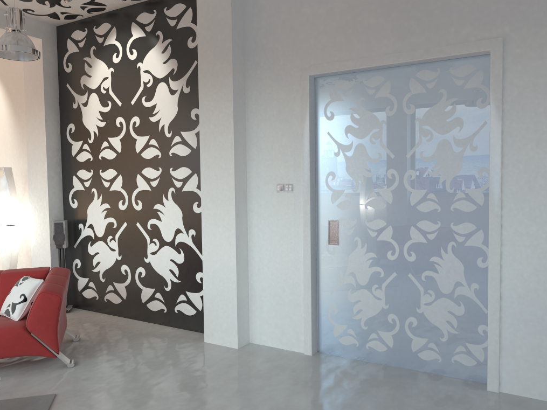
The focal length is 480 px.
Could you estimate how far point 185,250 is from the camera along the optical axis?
5.00 metres

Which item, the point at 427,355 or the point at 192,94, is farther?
the point at 192,94

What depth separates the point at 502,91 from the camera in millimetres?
3369

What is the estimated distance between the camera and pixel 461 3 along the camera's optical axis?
349 cm

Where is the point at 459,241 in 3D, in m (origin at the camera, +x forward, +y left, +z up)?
(3.67, -1.43, -0.28)

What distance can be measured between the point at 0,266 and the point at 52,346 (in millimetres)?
3508

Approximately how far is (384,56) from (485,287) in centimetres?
194

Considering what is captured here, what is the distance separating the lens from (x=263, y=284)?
451cm

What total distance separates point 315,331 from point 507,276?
170 centimetres

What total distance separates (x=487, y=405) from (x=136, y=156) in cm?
408

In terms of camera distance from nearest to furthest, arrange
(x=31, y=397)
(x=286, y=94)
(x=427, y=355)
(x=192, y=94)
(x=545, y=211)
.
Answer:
1. (x=545, y=211)
2. (x=31, y=397)
3. (x=427, y=355)
4. (x=286, y=94)
5. (x=192, y=94)

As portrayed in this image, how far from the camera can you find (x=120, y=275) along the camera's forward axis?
5528 millimetres

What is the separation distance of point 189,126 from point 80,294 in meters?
2.66

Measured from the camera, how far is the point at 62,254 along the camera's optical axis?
5.80 m

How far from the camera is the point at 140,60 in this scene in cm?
518

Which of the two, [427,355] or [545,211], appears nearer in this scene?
[545,211]

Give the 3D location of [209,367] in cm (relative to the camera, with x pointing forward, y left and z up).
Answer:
(404, 54, -137)

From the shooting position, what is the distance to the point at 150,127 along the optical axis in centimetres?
517

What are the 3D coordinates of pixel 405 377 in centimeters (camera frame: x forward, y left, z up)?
(377, -104, -136)

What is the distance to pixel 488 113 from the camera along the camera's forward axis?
11.5 ft

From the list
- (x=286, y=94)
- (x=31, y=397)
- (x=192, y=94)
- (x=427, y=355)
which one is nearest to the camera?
(x=31, y=397)

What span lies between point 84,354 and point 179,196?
5.74ft

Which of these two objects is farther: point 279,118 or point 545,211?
point 279,118
